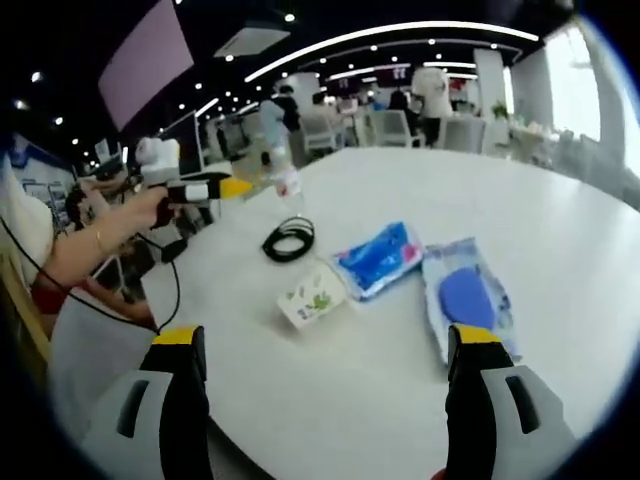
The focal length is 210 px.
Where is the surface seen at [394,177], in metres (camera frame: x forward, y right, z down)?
(0.637, 0.224, -0.188)

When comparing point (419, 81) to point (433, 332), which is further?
point (419, 81)

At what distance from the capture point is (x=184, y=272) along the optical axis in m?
0.421

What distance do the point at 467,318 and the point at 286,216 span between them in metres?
0.468

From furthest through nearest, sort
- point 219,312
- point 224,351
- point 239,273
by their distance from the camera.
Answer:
point 239,273
point 219,312
point 224,351

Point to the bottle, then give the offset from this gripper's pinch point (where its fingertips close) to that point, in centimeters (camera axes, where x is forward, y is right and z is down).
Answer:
(288, 182), offset (34.7, -9.4, -17.9)

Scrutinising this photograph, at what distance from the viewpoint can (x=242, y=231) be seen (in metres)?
0.529

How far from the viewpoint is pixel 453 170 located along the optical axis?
617 millimetres

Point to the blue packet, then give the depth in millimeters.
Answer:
(380, 258), 319 millimeters

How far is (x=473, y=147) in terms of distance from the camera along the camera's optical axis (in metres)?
1.231

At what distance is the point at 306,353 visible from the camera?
0.227 m

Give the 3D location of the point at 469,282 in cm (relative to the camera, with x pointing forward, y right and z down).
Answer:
(23.9, 20.1, 6.4)

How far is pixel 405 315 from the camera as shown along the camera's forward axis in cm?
24.4

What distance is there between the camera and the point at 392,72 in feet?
7.371

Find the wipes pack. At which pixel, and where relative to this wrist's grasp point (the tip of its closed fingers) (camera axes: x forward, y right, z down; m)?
(468, 300), offset (0.090, 0.173, 0.027)

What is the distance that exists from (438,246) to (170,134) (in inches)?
35.32

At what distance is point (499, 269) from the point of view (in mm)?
252

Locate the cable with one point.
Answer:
(290, 238)

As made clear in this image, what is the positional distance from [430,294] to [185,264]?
1.739ft

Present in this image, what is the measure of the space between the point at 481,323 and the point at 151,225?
18.83 inches

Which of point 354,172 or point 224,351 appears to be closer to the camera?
point 224,351
